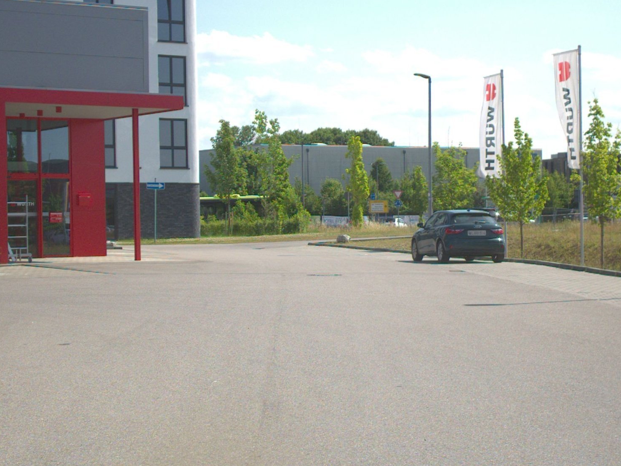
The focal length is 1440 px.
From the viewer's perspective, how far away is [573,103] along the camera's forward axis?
160ft

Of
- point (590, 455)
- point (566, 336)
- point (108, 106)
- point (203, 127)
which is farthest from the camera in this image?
point (203, 127)

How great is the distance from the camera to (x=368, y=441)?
9.23 meters

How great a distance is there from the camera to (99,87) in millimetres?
37645

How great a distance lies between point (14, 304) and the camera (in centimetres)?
2206

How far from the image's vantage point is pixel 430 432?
9.61 metres

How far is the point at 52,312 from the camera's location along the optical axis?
66.5 ft

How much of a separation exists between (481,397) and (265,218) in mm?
63772

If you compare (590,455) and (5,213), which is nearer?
(590,455)

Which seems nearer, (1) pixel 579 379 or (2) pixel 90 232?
(1) pixel 579 379

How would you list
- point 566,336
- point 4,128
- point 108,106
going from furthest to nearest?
point 108,106 > point 4,128 > point 566,336

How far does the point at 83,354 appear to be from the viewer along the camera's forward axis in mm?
14562

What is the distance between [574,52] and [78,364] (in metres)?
37.1

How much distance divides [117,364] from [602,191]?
3236 cm

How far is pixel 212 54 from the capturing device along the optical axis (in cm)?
7437

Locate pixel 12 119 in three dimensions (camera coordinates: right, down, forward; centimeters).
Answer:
(-737, -280, 3562)

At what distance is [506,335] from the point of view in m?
16.4

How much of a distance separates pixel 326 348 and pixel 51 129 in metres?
27.4

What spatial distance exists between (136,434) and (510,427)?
8.28ft

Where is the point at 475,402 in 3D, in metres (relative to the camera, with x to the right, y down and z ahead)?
(1.25, 1.28, 10.97)

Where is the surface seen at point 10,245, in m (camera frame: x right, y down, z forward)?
(-7.43, 0.30, 35.71)

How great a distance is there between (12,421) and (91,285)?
54.4ft
